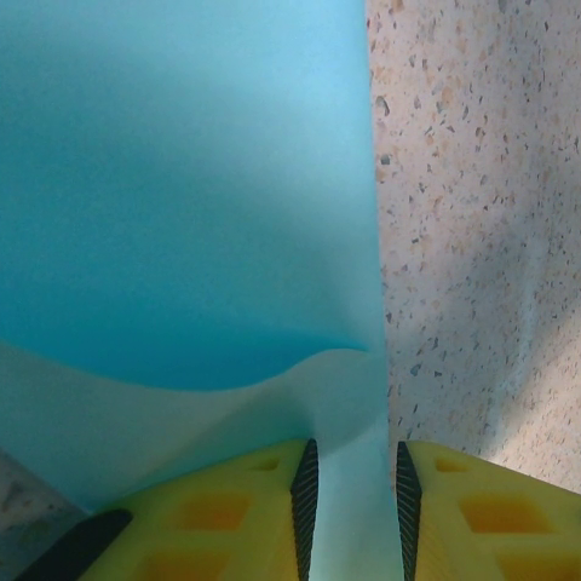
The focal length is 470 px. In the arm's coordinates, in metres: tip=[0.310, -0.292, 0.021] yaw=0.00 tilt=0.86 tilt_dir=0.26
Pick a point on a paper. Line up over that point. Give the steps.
Paper: pixel (171, 251)
Spot straight below the gripper: (324, 445)
Error right in the image ~ -0.029 m
Error up in the image ~ 0.046 m
Image right, in the arm's axes = (cos(yaw), sin(yaw)) = (cos(0.00), sin(0.00)) = (1.000, 0.000)
Image up, in the arm's axes = (-sin(yaw), cos(yaw)) = (0.000, 1.000)
Move = error right * image right + error up * image up = -0.029 * (1.000, 0.000) + 0.046 * (0.000, 1.000) = (-0.029, 0.046) m
New position = tip + move = (0.310, -0.292) + (-0.029, 0.046) = (0.281, -0.246) m
Distance to move = sqrt((-0.029)**2 + 0.046**2) = 0.054 m
Lined up already (within 0.02 m)? 0.054 >= 0.02, so no
